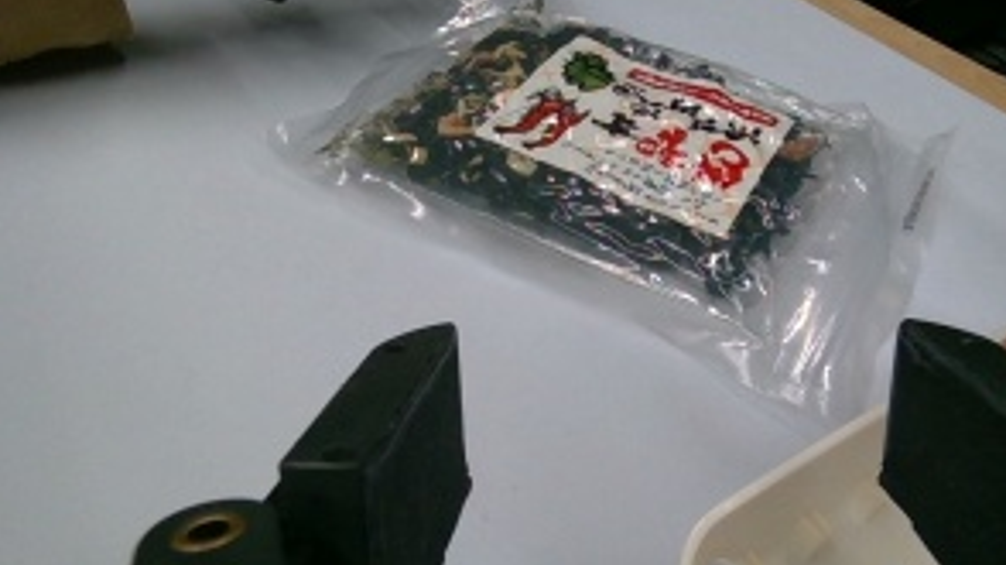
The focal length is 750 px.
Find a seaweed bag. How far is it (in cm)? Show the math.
Location: (545, 128)
Edge pixels: (354, 92), (908, 292)
Size in pixels = √((908 - 354)² + (292 - 92)²) = 589 px
Real size ≈ 27.8 cm
Depth = focal length × real size / size in pixels = 750 × 27.8 / 589 = 35.4 cm
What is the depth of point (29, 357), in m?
0.260
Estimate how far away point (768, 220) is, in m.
0.313
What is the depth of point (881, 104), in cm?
41.1
